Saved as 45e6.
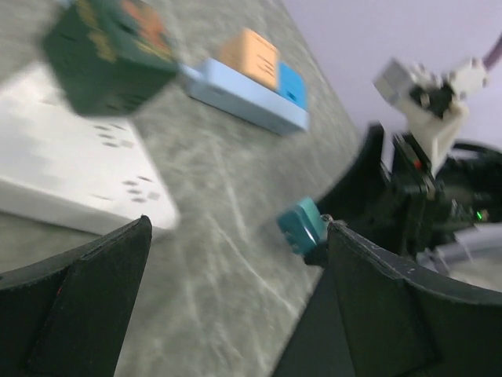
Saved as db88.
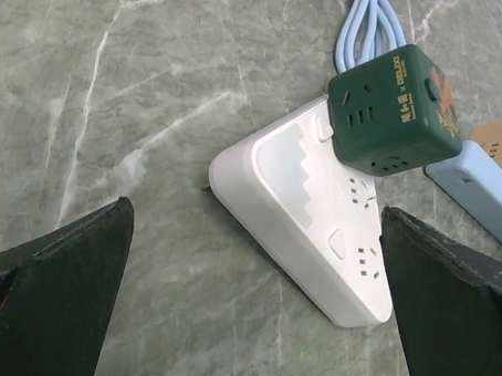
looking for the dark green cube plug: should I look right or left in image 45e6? Left.
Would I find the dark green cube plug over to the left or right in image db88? Right.
